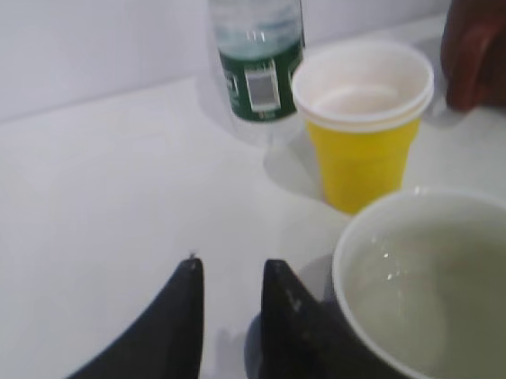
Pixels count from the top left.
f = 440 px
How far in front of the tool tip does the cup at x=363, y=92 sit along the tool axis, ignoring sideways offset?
17.0 centimetres along the approach axis.

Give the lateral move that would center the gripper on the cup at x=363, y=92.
8.1 centimetres right or so.

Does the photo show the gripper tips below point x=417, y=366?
No.

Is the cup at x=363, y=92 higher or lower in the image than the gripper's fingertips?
The cup at x=363, y=92 is higher in the image.

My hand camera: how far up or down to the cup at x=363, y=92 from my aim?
Go 2.6 centimetres up.

